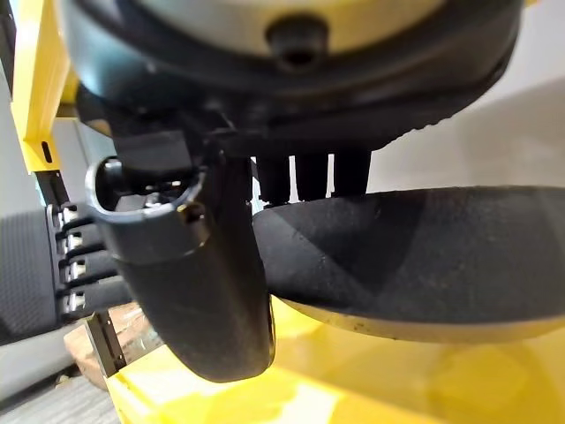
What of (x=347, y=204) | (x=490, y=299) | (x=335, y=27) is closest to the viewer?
(x=335, y=27)

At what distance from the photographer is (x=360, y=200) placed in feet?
0.297

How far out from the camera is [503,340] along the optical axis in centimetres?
7.4

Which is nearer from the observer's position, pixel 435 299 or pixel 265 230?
pixel 435 299

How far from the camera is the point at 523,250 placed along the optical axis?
6.7cm

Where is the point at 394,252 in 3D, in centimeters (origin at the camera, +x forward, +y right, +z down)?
(7.5, 3.2, 0.9)

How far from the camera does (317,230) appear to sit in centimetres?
8.9

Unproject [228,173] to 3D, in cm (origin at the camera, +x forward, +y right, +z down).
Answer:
(6.7, -1.3, -1.2)

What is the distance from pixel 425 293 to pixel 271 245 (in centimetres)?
5.0

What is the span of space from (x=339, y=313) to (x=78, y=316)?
0.641 ft

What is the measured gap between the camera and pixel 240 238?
7.1 cm

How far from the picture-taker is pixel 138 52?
46mm

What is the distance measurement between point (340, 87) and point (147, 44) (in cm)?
3.4

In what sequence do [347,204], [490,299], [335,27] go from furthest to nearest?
[347,204] > [490,299] > [335,27]

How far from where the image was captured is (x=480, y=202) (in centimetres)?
7.4

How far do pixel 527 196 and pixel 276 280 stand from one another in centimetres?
7.5

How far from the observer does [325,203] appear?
0.094 m

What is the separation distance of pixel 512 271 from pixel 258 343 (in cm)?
7.2

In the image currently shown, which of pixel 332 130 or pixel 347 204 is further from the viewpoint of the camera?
pixel 347 204

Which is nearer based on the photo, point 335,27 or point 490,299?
point 335,27

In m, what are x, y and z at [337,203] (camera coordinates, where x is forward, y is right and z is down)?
(0.093, 0.020, -0.006)

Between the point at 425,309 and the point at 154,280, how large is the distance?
0.066 m

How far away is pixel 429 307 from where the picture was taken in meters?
0.067
